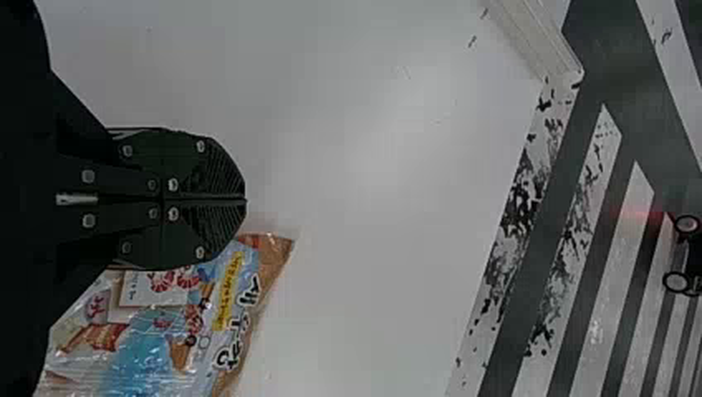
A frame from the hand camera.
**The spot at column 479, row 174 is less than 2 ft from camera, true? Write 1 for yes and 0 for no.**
1

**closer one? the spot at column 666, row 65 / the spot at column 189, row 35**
Pretty sure it's the spot at column 189, row 35.

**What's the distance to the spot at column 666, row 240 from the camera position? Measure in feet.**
I'd say 10.8 ft.

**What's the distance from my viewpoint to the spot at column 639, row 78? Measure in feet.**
Maybe 8.5 ft.

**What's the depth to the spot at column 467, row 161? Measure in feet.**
1.2 ft.

